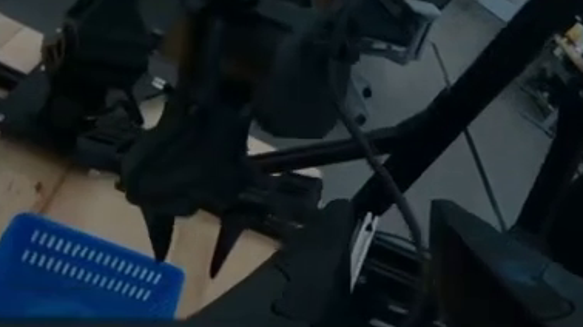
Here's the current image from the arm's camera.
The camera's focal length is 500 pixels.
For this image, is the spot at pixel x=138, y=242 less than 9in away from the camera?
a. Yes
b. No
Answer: b. No
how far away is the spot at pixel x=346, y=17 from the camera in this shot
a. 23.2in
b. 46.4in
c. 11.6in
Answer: c. 11.6in
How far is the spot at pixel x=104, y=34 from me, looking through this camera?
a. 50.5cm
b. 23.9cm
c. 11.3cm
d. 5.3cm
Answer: a. 50.5cm
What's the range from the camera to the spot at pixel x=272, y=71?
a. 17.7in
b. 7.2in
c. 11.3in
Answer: c. 11.3in
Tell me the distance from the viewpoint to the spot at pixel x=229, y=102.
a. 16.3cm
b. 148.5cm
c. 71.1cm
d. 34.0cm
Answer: d. 34.0cm
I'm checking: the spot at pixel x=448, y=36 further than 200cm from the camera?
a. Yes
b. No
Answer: a. Yes
